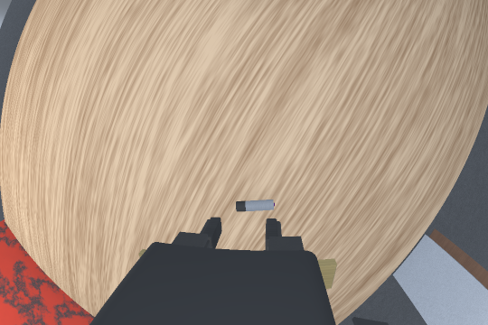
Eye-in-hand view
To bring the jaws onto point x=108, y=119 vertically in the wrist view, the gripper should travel 8.3 cm up.
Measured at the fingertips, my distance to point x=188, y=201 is 16.8 cm.
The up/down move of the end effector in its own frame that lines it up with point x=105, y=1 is 30.0 cm up.
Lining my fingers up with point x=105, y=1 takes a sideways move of 26.5 cm to the left.
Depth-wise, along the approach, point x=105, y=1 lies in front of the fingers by 13.6 cm.
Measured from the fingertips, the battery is 12.4 cm away.
